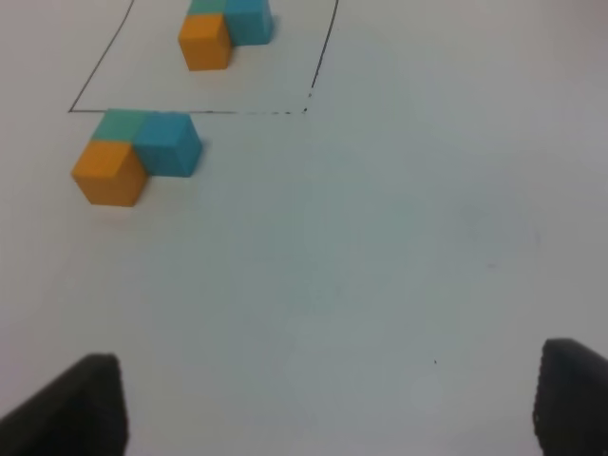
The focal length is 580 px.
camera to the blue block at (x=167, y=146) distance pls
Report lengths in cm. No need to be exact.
45 cm
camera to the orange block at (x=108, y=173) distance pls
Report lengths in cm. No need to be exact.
44 cm
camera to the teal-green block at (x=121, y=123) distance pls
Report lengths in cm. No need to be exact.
47 cm
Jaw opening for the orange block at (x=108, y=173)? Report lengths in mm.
55 mm
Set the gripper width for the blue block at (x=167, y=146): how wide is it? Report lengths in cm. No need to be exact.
6 cm
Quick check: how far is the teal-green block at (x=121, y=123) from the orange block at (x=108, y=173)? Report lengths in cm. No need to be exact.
5 cm
